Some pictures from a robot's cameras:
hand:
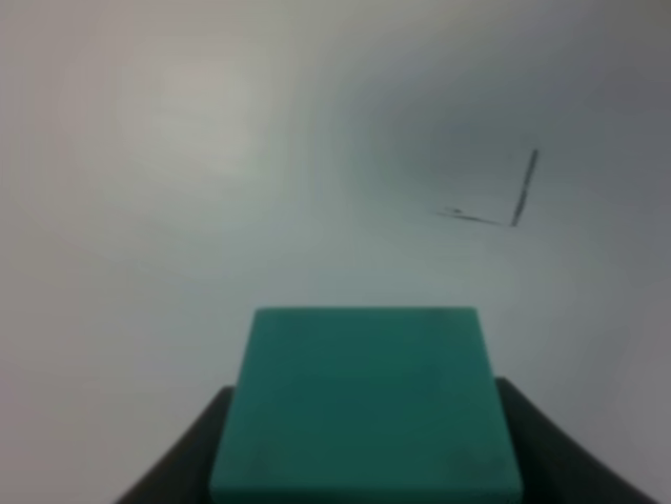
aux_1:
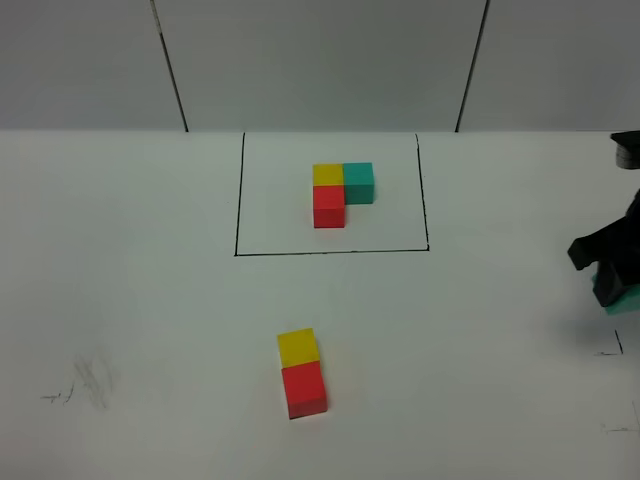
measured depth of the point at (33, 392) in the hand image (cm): 28
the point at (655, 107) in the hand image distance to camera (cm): 23
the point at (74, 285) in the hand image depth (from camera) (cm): 26
